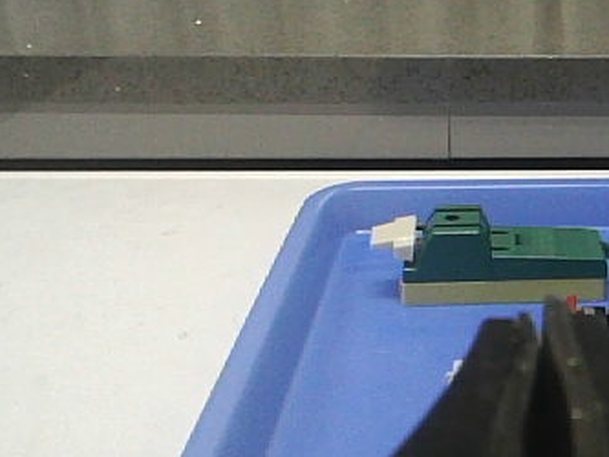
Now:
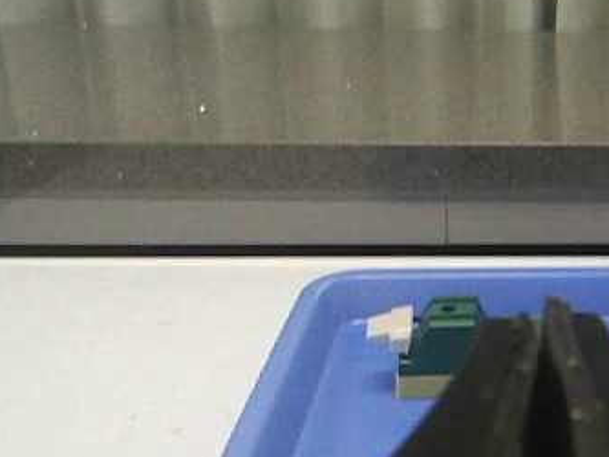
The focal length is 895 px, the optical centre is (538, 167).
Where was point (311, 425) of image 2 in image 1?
[317, 330]
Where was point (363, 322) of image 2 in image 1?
[366, 232]
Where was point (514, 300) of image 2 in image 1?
[517, 209]
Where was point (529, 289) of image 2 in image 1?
[532, 198]
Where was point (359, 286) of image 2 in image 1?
[361, 197]
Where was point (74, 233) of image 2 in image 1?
[74, 147]
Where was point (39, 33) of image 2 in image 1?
out of view
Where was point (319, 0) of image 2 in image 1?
out of view
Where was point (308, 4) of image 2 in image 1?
out of view
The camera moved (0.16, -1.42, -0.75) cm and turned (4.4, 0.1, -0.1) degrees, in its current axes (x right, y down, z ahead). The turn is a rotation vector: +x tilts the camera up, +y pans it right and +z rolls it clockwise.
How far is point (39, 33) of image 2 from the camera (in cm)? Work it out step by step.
In image 1: out of view, so can't triangulate
Depth ≈ 118.2 cm
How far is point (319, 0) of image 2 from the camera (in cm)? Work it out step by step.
In image 1: out of view, so can't triangulate
Depth ≈ 123.0 cm
